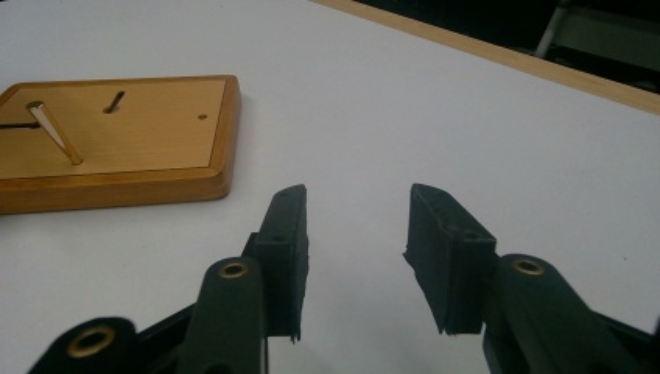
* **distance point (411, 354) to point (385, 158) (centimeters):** 13
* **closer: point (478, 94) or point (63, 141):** point (63, 141)
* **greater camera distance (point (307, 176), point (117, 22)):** point (117, 22)
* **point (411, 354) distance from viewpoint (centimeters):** 15
